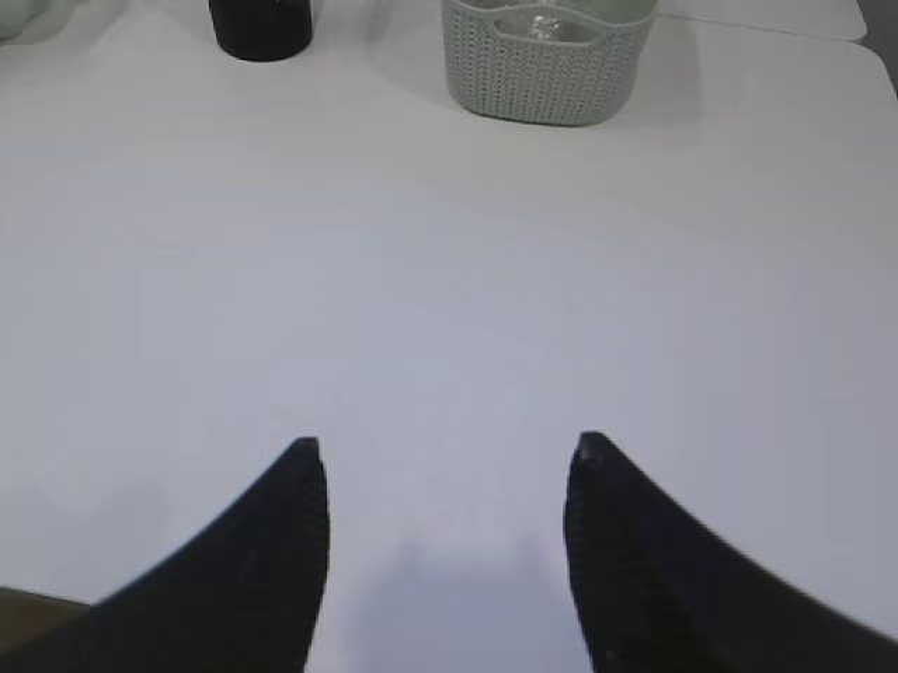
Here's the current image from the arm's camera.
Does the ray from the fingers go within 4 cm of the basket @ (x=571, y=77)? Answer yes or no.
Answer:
No
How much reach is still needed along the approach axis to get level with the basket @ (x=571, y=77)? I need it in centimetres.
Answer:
It's 40.8 cm.
